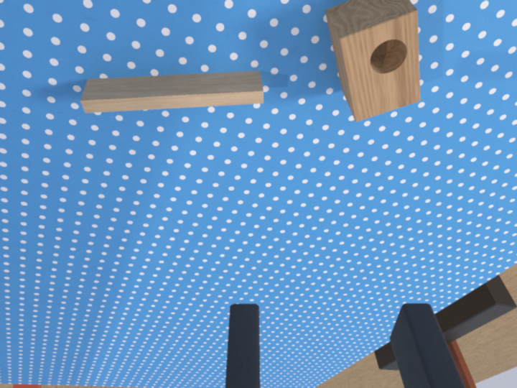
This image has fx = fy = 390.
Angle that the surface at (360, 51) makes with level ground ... 0°
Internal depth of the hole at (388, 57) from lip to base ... 1.9 cm
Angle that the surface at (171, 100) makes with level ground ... 0°
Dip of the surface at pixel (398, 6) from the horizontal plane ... 90°
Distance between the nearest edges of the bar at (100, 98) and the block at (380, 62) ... 5.0 cm
